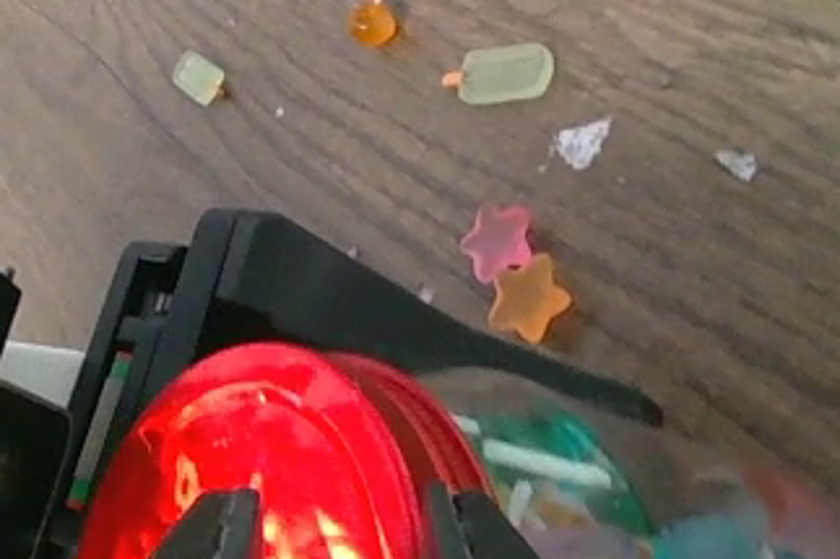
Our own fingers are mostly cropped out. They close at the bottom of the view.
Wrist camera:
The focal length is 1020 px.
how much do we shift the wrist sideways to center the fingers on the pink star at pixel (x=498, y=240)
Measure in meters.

It's 0.042 m right.

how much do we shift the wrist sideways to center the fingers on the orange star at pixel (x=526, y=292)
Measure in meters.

It's 0.047 m right.

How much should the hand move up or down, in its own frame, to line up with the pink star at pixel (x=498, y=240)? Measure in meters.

Move the gripper 0.054 m down.

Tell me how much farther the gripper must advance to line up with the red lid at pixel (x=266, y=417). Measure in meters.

About 0.021 m along the axis.

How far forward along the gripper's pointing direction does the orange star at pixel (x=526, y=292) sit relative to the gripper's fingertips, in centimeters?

It's 14.6 cm.

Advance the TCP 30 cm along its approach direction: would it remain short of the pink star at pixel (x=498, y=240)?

no

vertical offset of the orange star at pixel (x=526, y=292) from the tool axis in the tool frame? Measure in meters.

Move 0.060 m down.

